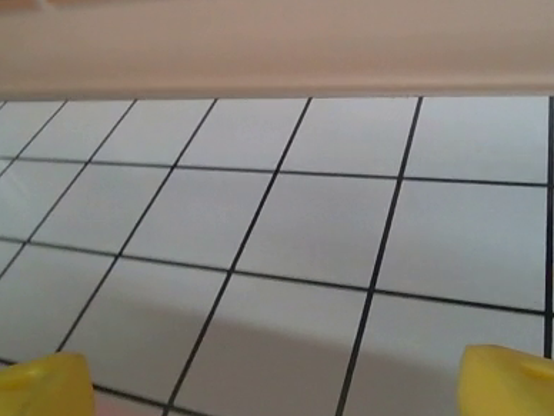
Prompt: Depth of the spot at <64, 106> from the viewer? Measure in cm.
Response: 62.9 cm

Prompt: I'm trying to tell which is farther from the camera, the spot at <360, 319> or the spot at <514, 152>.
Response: the spot at <514, 152>

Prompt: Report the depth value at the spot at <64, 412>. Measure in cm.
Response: 8.5 cm

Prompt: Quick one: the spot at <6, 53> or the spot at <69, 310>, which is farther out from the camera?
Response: the spot at <6, 53>

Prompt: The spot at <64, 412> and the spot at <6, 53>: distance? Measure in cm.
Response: 70.0 cm

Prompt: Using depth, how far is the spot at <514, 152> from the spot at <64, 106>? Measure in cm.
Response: 47.4 cm

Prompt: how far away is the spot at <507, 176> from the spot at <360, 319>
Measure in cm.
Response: 14.9 cm

